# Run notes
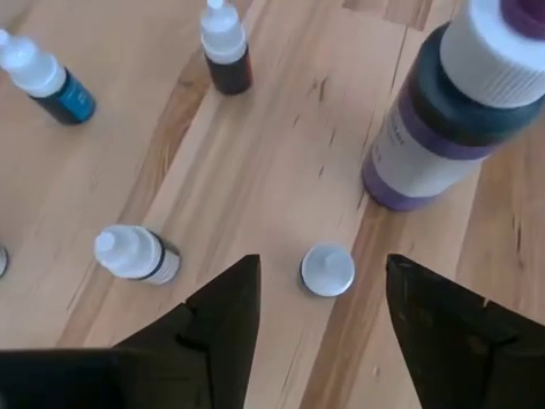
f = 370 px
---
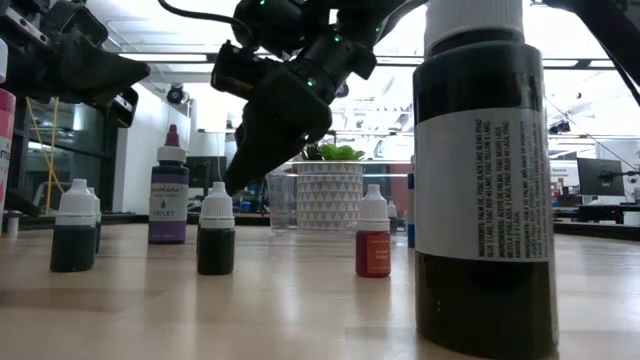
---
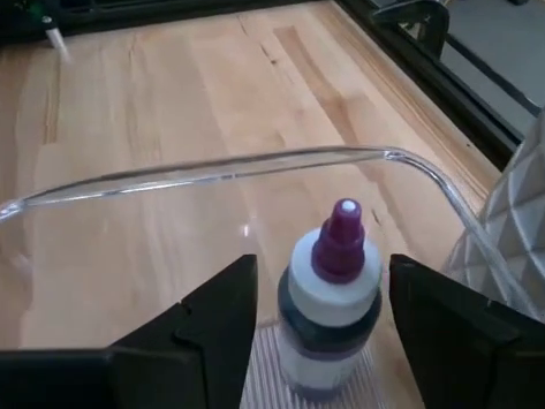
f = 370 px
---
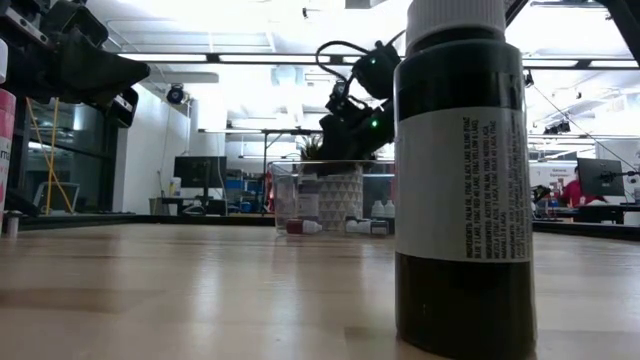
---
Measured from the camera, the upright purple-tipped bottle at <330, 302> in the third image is 4.0 in away.
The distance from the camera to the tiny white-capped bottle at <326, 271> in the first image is 4.4 in.
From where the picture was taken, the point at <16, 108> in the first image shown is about 7.0 in away.
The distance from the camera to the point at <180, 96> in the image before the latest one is 12.9 in.
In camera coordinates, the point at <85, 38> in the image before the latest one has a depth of 15.6 in.
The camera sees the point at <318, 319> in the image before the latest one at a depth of 4.3 in.
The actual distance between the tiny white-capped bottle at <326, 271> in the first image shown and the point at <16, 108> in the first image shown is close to 6.5 in.
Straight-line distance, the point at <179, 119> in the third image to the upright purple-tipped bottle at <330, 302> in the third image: 9.7 in.
